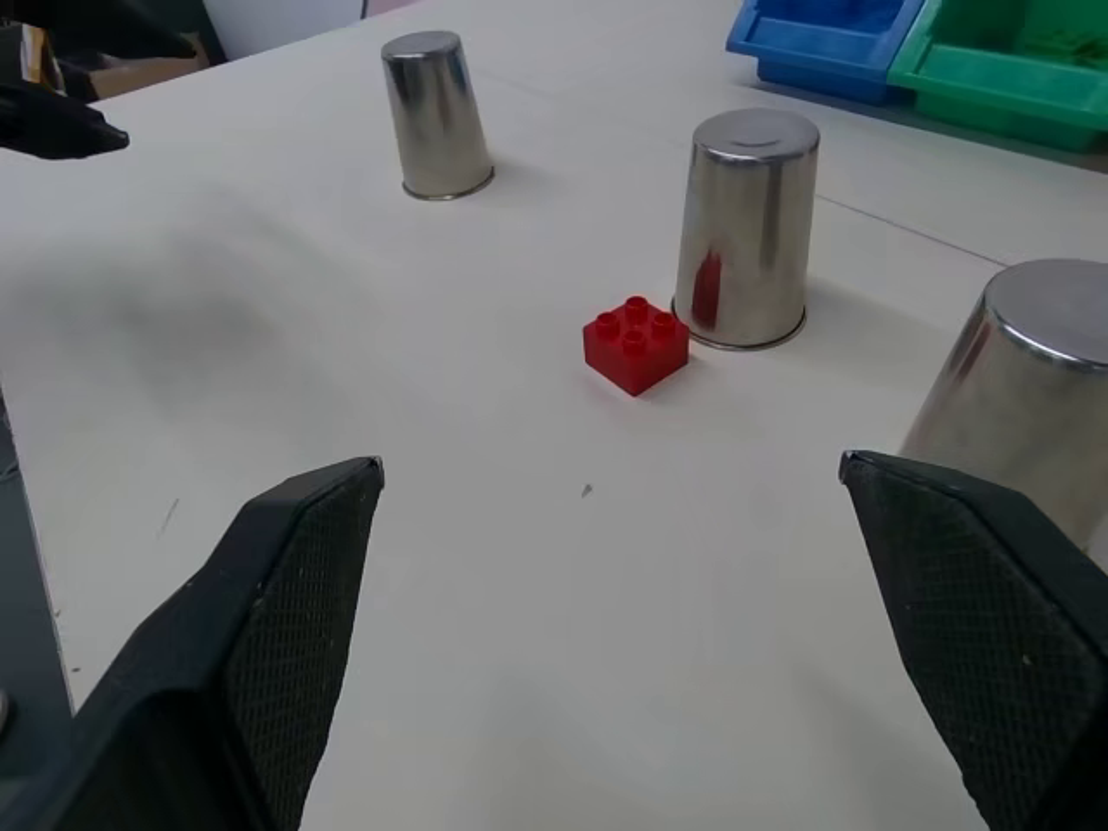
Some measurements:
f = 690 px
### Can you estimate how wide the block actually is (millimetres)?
around 40 mm

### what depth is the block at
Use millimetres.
around 267 mm

